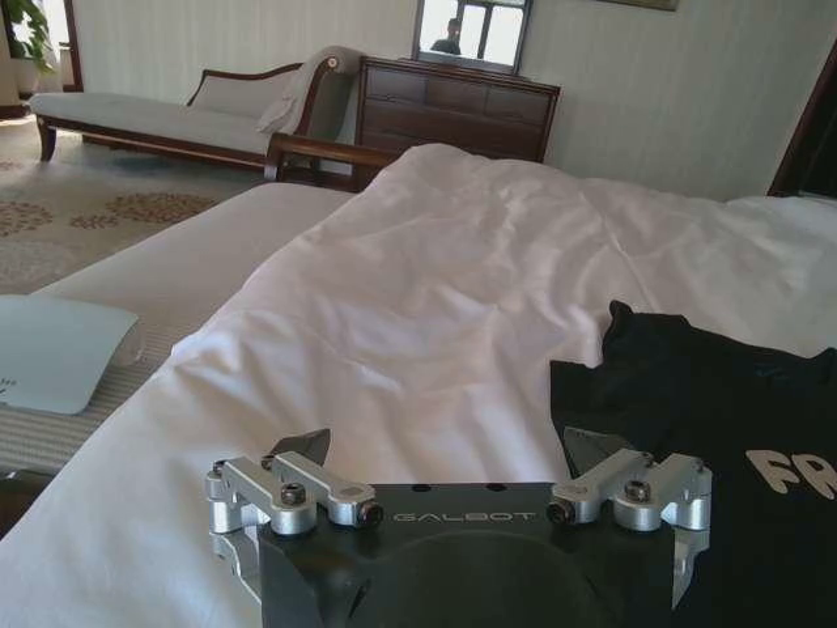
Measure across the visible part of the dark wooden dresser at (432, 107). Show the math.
Real size ~ 112.2 cm
Opposite edges: (360, 101), (552, 118)
Size in the image = sqrt((552 - 360)**2 + (118 - 101)**2) = 193 px
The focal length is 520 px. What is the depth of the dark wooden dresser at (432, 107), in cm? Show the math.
Depth = focal length * real size / size in the image = 520 * 112.2 / 193 = 302.3 cm
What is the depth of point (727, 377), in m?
0.511
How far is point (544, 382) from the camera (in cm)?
46.2
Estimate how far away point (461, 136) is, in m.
3.032
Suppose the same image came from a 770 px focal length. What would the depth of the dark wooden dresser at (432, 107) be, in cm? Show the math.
Depth = focal length * real size / size in the image = 770 * 112.2 / 193 = 447.6 cm
